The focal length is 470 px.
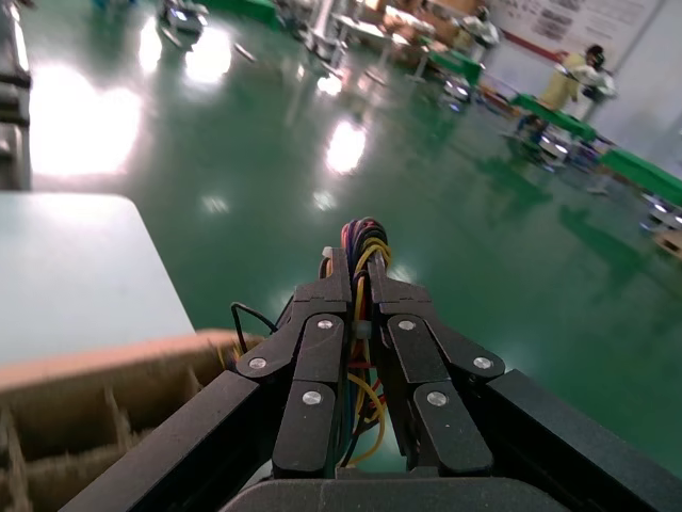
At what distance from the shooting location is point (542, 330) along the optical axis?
9.871 feet

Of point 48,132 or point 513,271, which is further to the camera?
point 513,271

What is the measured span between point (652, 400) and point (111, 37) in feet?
17.188

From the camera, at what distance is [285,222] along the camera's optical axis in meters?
2.897

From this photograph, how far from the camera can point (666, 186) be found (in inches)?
236.83

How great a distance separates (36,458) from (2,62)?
3.894 feet

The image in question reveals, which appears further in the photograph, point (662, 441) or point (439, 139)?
point (439, 139)

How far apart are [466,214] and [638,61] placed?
4639mm

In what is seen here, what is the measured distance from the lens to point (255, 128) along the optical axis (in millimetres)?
3851

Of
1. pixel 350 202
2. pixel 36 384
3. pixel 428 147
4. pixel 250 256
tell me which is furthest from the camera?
pixel 428 147

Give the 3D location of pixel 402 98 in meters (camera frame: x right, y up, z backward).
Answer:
(0.833, 2.156, -6.418)

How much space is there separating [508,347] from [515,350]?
1.60 inches

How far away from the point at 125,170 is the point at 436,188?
265.8 centimetres

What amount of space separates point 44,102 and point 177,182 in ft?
3.685

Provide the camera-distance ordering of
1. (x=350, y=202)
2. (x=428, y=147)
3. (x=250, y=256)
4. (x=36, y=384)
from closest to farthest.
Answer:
(x=36, y=384) < (x=250, y=256) < (x=350, y=202) < (x=428, y=147)

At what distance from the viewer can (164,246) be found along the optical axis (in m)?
2.309

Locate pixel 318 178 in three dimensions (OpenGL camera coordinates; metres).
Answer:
(-0.177, 0.585, -3.530)

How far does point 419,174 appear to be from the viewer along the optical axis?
4.369 meters

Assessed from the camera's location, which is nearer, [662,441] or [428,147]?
[662,441]

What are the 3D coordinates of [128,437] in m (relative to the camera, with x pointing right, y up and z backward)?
(-0.215, -0.184, -0.459)

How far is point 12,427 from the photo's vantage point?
1.378ft

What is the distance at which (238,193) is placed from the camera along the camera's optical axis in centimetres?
295.5

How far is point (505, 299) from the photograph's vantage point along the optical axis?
3146 millimetres
